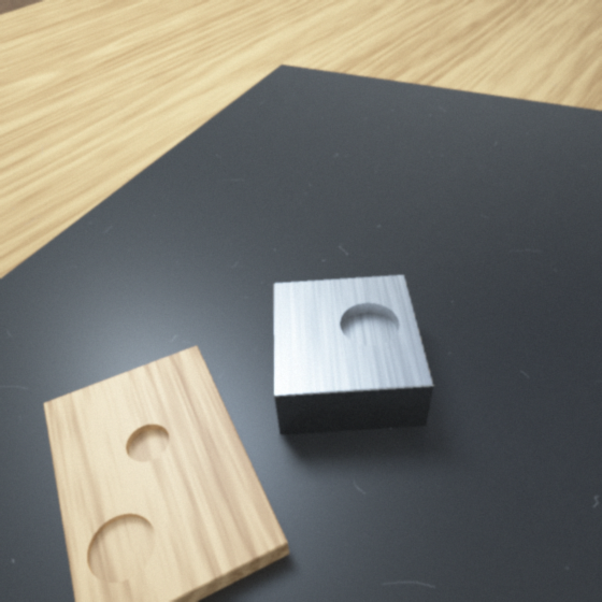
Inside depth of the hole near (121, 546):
3 mm
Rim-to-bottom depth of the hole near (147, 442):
5 mm
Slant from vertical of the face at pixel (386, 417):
0 deg
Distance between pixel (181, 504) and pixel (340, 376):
81 mm
